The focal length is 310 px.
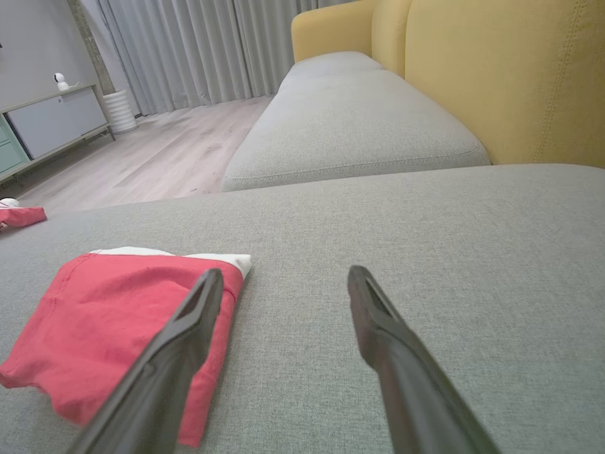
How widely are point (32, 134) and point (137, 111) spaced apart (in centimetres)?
195.4

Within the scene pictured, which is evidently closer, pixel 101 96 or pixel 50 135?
pixel 50 135

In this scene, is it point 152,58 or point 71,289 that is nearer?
point 71,289

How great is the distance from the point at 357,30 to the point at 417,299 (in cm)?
272.0

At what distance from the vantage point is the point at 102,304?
0.218 m

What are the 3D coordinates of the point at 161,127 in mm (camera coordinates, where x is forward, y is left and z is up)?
(3044, 1394, 983)

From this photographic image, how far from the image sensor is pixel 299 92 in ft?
4.010

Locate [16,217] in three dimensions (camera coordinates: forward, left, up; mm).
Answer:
(498, 497, 19)

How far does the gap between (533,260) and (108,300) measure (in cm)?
34.6

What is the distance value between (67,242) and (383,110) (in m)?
0.720

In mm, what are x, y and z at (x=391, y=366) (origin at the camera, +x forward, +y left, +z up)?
(73, -21, -33)

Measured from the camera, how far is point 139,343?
0.190 meters

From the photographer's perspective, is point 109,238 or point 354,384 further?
point 109,238

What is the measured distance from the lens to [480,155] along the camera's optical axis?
62.0 centimetres

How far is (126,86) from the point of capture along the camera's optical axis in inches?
142.09

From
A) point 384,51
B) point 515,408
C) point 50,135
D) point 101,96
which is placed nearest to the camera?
point 515,408

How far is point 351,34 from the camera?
2493mm

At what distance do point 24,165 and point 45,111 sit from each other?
0.453 m

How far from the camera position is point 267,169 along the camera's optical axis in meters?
0.651

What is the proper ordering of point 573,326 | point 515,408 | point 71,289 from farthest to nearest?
point 71,289, point 573,326, point 515,408

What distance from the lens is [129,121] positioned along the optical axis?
311.1 centimetres

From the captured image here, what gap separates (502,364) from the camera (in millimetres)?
196

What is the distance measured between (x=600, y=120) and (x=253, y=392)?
2.069 ft
